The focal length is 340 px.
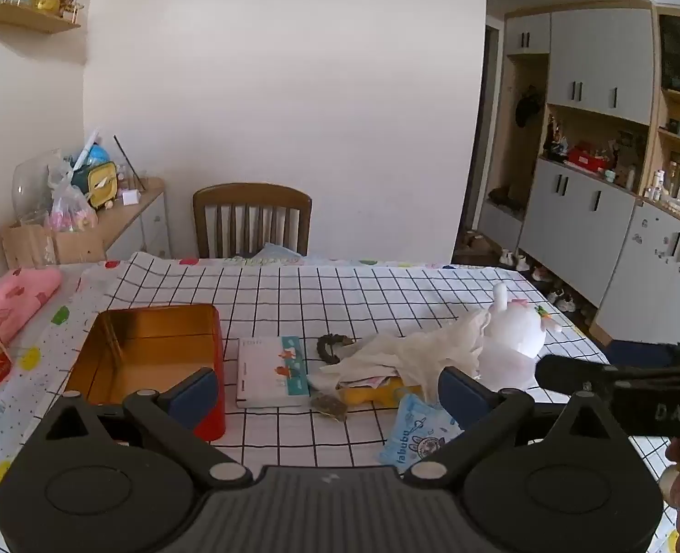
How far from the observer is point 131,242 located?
839 mm

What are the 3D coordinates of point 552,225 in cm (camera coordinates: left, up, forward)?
(-162.3, 39.9, 224.1)

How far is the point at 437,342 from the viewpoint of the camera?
0.453 m

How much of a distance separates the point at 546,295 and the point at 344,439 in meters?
2.505

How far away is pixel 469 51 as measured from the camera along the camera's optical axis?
3.776 feet

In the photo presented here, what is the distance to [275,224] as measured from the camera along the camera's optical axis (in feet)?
4.151

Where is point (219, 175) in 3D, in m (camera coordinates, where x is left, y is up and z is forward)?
(0.459, 0.389, 1.218)

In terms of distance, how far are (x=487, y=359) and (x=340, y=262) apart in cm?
38.6

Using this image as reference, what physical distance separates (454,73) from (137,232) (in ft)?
4.371

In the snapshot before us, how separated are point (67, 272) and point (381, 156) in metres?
1.161

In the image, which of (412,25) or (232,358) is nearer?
(232,358)

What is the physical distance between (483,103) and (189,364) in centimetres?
330.7

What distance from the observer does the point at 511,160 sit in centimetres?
291.0

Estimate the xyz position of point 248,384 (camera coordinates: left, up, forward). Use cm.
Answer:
(10.8, -12.7, 38.1)

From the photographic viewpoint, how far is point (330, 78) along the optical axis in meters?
1.130

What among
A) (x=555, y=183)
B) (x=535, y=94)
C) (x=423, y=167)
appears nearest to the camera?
(x=423, y=167)

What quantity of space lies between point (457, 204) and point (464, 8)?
3.016ft

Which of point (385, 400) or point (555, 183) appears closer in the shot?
point (385, 400)

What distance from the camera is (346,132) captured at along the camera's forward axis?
1.245 metres

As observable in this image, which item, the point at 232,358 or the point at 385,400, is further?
the point at 232,358

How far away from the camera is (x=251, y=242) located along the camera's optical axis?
131.0cm

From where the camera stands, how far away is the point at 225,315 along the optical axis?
0.531 metres

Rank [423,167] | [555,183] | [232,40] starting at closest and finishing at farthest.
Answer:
1. [232,40]
2. [423,167]
3. [555,183]
